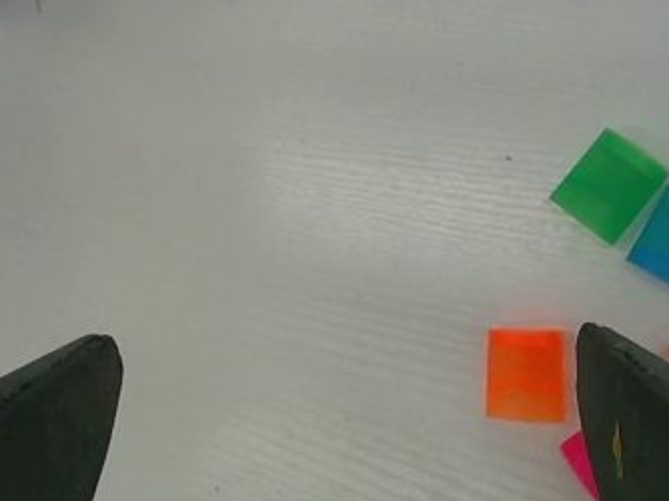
Give me the difference in range between pixel <175, 159> and pixel <519, 165>, the first being farther.
1) 1.4 inches 2) 2.8 inches 3) 0.7 inches 4) 5.7 inches
Answer: 2)
Camera-to-pixel <325, 43> range?
1) 12.5 inches 2) 24.7 inches 3) 17.5 inches 4) 34.7 inches
Answer: 1)
delta depth pixel <93, 323> vs pixel <511, 197>?
1) 2.3 inches 2) 3.4 inches 3) 1.6 inches
Answer: 2)
Give me the direct distance from pixel <519, 165> to pixel <511, 197>.
Answer: 0.5 inches
Checking: how far is pixel <175, 159> from pixel <181, 245>?
1) 1.5 inches 2) 6.1 inches 3) 3.0 inches 4) 12.2 inches
Answer: 1)
Which is nearer in depth, pixel <181, 245> or pixel <637, 327>?
1) pixel <181, 245> 2) pixel <637, 327>
Answer: 2)
Distance between pixel <637, 327> and pixel <93, 323> please
1) 3.4 inches 2) 5.6 inches 3) 15.3 inches 4) 9.2 inches
Answer: 4)
